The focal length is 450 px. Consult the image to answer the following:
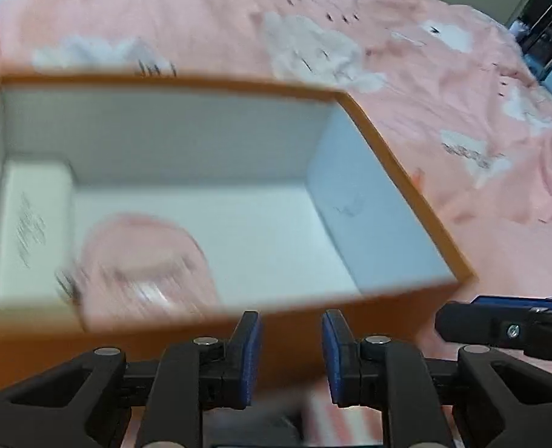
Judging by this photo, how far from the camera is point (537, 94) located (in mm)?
1021

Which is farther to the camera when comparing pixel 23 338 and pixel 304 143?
pixel 304 143

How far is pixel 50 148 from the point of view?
342 mm

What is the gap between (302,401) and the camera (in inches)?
12.25

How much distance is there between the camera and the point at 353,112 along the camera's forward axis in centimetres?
39.4

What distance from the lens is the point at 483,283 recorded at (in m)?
0.335

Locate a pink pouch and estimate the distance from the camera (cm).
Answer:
(151, 276), 27.4 cm

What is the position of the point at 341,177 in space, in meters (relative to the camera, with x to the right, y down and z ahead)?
(0.060, -0.043, 0.414)

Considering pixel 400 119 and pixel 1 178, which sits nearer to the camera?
pixel 1 178

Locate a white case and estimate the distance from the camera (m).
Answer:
[23,228], 0.296 m

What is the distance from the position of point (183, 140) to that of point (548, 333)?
1.052 ft

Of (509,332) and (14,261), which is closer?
(509,332)

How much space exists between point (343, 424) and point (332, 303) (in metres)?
0.088

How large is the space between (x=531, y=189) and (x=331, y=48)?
38.3 cm

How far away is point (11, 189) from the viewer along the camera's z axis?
1.029 ft

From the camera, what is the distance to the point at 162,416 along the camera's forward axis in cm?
7.1

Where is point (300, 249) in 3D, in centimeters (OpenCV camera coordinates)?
(2.2, 2.4, 41.4)

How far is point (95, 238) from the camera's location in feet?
0.920

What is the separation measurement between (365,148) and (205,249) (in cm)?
16.1
